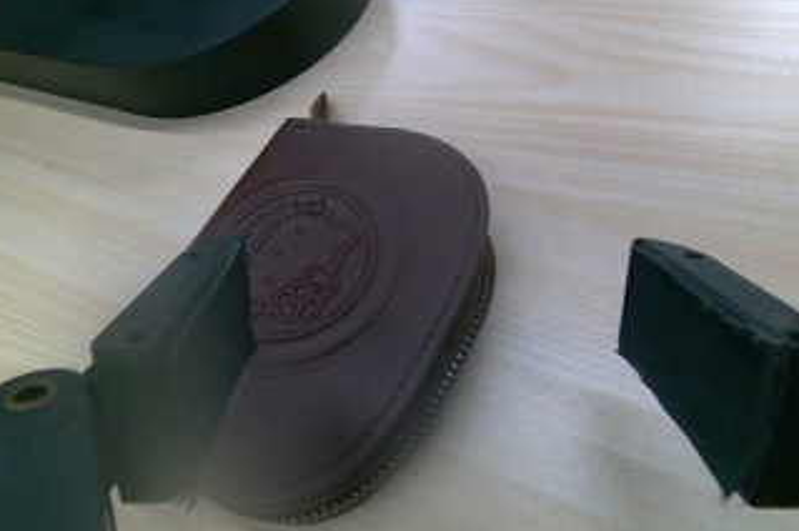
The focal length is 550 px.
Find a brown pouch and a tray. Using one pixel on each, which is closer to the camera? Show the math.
Brown pouch: at (354, 206), depth: about 15.1 cm
Tray: at (156, 26), depth: about 27.9 cm
Comparison: 15.1 < 27.9
Closer: brown pouch
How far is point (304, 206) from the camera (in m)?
0.155
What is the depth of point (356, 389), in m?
0.122
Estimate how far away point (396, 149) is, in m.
0.160
